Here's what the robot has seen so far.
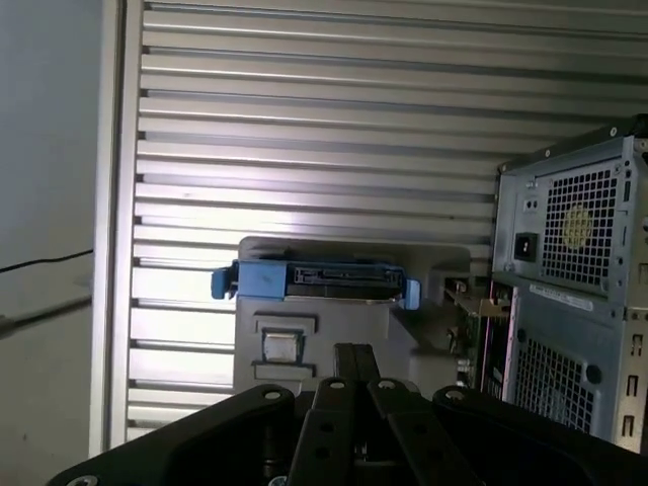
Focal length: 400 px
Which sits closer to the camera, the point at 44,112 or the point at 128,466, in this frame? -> The point at 128,466
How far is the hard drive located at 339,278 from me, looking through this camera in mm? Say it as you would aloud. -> Two hundred twenty-five millimetres
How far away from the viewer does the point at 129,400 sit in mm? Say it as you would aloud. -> Three hundred eighty-five millimetres
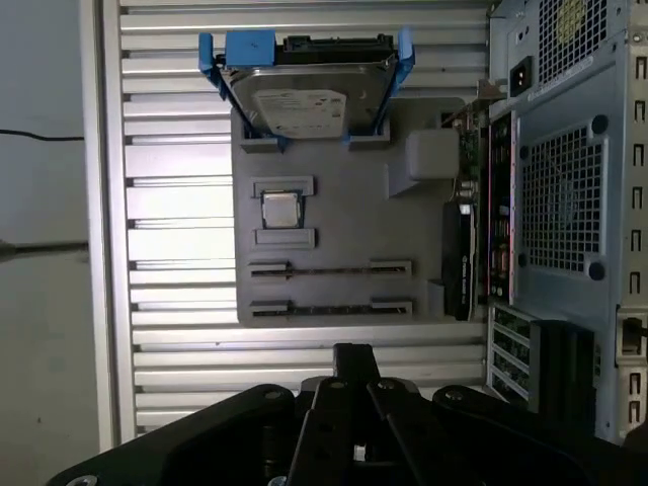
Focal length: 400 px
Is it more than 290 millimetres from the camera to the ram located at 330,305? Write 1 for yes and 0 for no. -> 1
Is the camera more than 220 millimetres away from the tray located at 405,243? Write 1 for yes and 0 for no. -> 1
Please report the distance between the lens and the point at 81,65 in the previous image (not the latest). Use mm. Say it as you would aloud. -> One thousand one hundred twenty-five millimetres
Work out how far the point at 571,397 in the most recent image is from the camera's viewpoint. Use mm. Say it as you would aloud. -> Two hundred thirty-two millimetres
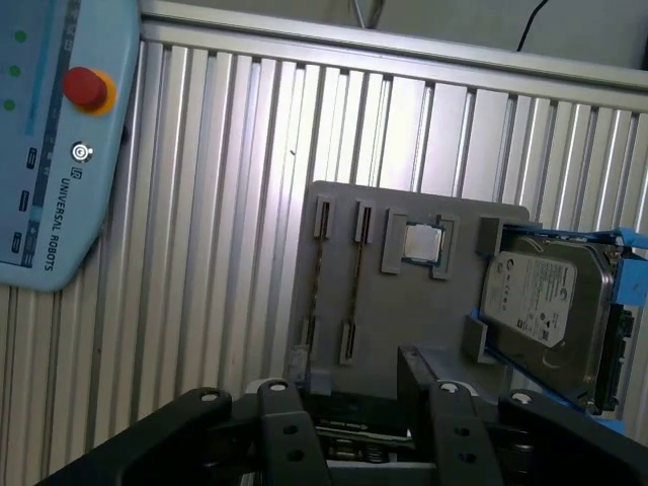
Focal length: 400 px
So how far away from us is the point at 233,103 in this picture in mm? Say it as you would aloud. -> Three hundred fifty-nine millimetres
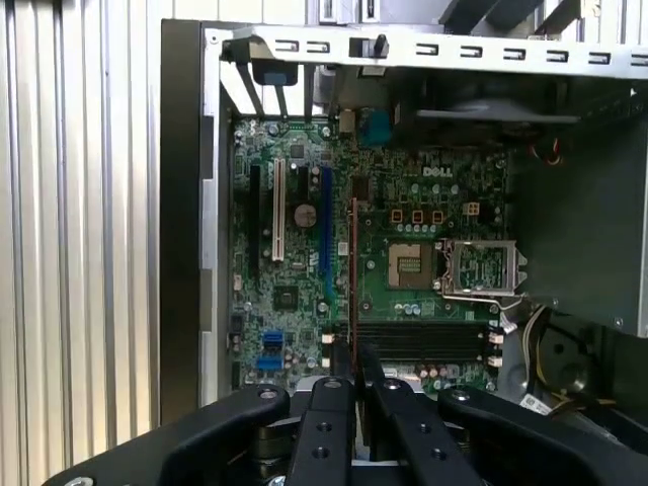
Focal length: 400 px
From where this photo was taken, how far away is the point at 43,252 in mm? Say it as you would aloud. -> Three hundred sixty-six millimetres
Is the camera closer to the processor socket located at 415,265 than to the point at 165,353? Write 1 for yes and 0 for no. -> 0
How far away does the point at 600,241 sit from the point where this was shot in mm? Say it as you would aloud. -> Two hundred fifty-five millimetres
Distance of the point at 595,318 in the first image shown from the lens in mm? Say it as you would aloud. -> Two hundred twenty-nine millimetres
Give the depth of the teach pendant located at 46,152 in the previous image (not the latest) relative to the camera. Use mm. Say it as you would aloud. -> Three hundred thirty-one millimetres
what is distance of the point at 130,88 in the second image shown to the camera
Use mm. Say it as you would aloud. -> Three hundred seventy millimetres
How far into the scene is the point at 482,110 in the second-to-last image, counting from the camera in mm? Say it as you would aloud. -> Three hundred sixty-six millimetres
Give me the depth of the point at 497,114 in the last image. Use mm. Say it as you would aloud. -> Two hundred seventeen millimetres
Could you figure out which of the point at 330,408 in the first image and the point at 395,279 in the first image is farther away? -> The point at 395,279 in the first image
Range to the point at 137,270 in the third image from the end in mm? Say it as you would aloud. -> Three hundred seventy-nine millimetres
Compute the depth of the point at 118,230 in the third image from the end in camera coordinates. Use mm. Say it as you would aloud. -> Three hundred seventy-five millimetres
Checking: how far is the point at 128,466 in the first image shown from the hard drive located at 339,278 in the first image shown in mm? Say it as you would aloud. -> One hundred fifty-six millimetres
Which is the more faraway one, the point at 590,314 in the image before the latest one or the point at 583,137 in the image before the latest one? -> The point at 583,137 in the image before the latest one
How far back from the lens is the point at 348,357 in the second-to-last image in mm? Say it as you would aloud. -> Three hundred fifty-five millimetres
